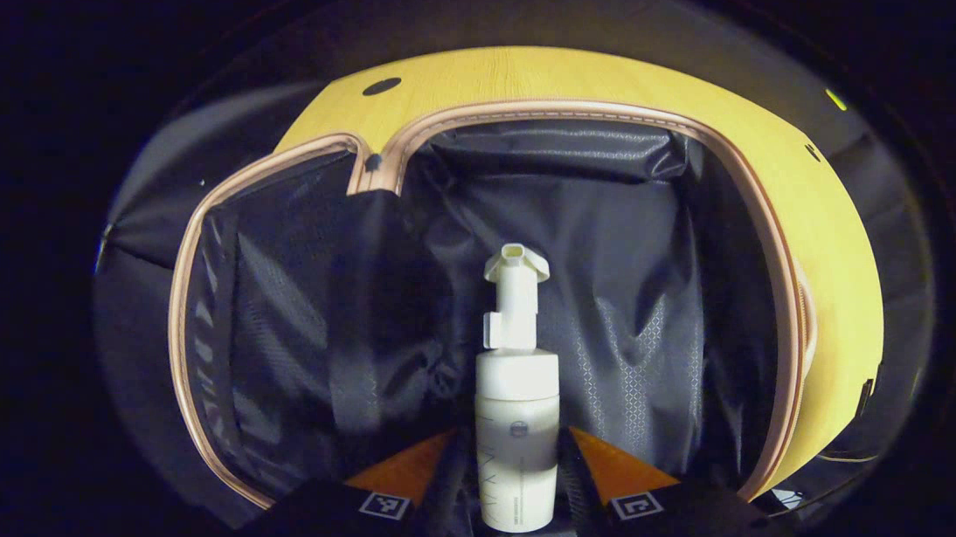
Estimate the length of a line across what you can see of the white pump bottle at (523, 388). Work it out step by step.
Actual size ~ 3.5 cm
Endpoints: (477, 388), (557, 388)
Size in pixels = 557 - 477 = 80 px
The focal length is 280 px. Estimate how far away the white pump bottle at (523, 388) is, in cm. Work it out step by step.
Depth = focal length * actual size / size in pixels = 280 * 3.5 / 80 = 12.2 cm
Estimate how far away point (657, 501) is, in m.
0.055
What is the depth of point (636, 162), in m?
0.170
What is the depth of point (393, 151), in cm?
14.2
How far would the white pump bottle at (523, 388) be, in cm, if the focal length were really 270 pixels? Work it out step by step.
Depth = focal length * actual size / size in pixels = 270 * 3.5 / 80 = 11.8 cm
